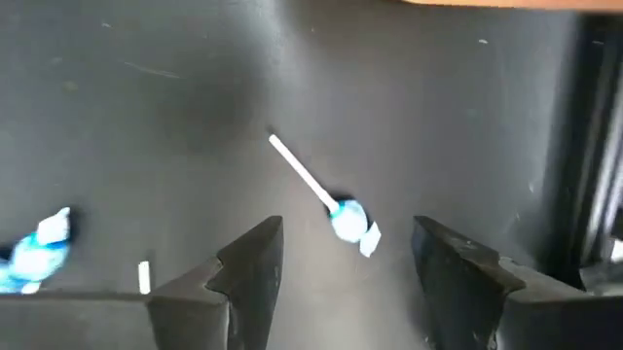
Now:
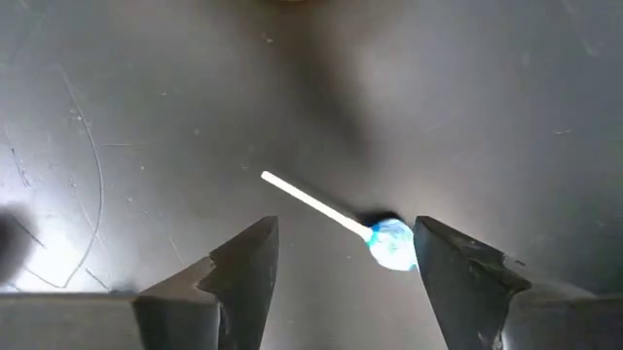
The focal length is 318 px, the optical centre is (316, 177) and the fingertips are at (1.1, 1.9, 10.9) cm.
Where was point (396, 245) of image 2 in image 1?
[354, 221]
